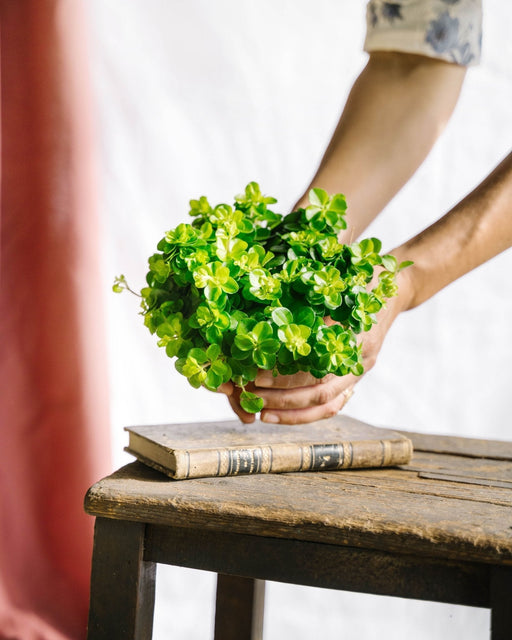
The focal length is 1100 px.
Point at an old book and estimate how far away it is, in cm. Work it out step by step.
Position in the image: (265, 447)
Opposite edges: (125, 449), (411, 445)
Apparent size = √((411 − 125)² + (449 − 445)²) = 286 px
True size ≈ 25.4 cm
Distance = focal length × true size ÷ apparent size = 1100 × 25.4 ÷ 286 = 97.7 cm
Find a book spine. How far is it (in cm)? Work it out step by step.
Position in the image: (293, 458)
Opposite edges: (177, 466), (411, 450)
Apparent size = √((411 − 177)² + (466 − 450)²) = 235 px
True size ≈ 20.5 cm
Distance = focal length × true size ÷ apparent size = 1100 × 20.5 ÷ 235 = 96.0 cm
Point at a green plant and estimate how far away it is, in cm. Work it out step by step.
Position in the image: (263, 292)
Opposite edges: (115, 290), (407, 264)
Apparent size = √((407 − 115)² + (290 − 264)²) = 293 px
True size ≈ 24.3 cm
Distance = focal length × true size ÷ apparent size = 1100 × 24.3 ÷ 293 = 91.2 cm
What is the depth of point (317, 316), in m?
0.902
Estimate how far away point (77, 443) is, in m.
1.306
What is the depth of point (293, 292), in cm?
91.5
